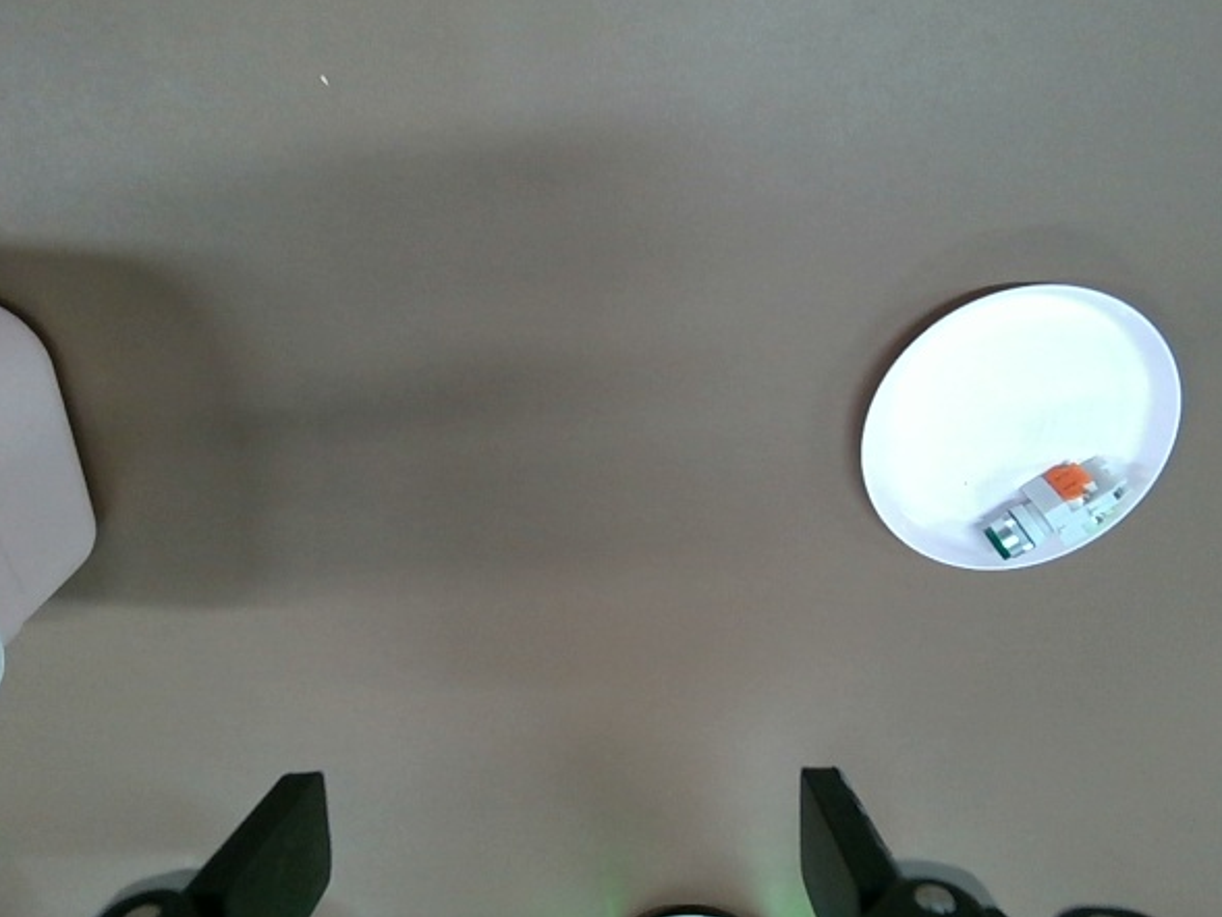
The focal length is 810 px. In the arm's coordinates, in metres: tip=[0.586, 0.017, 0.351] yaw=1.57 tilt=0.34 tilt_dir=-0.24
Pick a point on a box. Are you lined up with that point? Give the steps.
Box: pixel (11, 469)
Where the gripper would land: (639, 336)
Offset right in the picture ≈ -0.353 m
Offset up in the picture ≈ -0.055 m
Picture right, in the arm's axes = (cos(yaw), sin(yaw)) = (cos(1.57), sin(1.57)) = (0.001, 1.000)
Picture up, in the arm's axes = (-sin(yaw), cos(yaw)) = (-1.000, 0.001)
Move = offset right * picture right + offset up * picture up = -0.353 * (0.001, 1.000) + (-0.055) * (-1.000, 0.001) = (0.055, -0.353) m
Goal = tip + move = (0.586, 0.017) + (0.055, -0.353) = (0.641, -0.336) m
Distance to move = sqrt(0.055^2 + (-0.353)^2) = 0.357 m
Lined up (within 0.02 m)? 0.357 >= 0.02, so no
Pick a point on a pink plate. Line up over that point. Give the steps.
Pink plate: pixel (984, 420)
Where the gripper would land: (639, 336)
Offset right in the picture ≈ 0.212 m
Offset up in the picture ≈ -0.052 m
Picture right, in the arm's axes = (cos(yaw), sin(yaw)) = (cos(1.57), sin(1.57)) = (0.001, 1.000)
Picture up, in the arm's axes = (-sin(yaw), cos(yaw)) = (-1.000, 0.001)
Move = offset right * picture right + offset up * picture up = 0.212 * (0.001, 1.000) + (-0.052) * (-1.000, 0.001) = (0.052, 0.212) m
Goal = tip + move = (0.586, 0.017) + (0.052, 0.212) = (0.638, 0.229) m
Distance to move = sqrt(0.052^2 + 0.212^2) = 0.218 m
Lined up before the move (within 0.02 m)? 0.218 >= 0.02, so no
